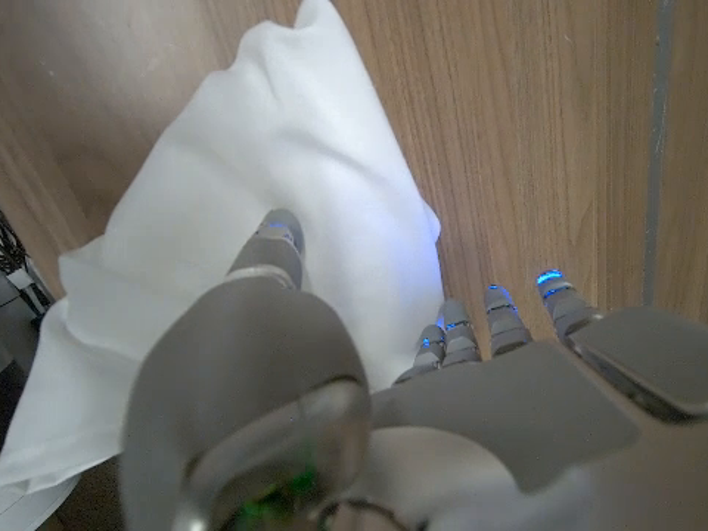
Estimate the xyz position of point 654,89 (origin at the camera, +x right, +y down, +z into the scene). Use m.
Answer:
(0.260, -0.140, 0.280)

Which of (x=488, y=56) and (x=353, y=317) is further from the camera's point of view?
(x=488, y=56)

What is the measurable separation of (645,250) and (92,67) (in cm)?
45.5

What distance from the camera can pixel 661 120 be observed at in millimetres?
291

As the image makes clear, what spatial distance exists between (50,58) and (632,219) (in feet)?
1.426

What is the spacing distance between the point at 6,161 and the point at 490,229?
290 mm

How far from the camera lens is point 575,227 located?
287mm

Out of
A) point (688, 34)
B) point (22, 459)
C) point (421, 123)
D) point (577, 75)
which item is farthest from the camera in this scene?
point (688, 34)

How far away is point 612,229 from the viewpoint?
0.302 m

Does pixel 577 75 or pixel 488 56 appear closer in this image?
pixel 488 56

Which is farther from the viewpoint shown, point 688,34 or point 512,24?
point 688,34

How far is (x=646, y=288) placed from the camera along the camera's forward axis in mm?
336

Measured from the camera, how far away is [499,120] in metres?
0.241

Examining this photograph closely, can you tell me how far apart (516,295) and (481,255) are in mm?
55

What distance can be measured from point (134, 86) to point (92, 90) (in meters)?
0.019

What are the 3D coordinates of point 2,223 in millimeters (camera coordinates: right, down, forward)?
(-706, -76, 690)

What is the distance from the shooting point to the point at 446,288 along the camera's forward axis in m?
0.258

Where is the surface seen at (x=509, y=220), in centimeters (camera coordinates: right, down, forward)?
(12.7, -3.3, 26.3)

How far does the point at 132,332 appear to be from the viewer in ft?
0.534

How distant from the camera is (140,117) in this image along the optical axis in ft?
0.575

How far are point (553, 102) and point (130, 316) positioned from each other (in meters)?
0.310

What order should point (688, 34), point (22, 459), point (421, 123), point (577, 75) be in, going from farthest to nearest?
1. point (688, 34)
2. point (577, 75)
3. point (421, 123)
4. point (22, 459)

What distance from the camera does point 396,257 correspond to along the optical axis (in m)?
0.174
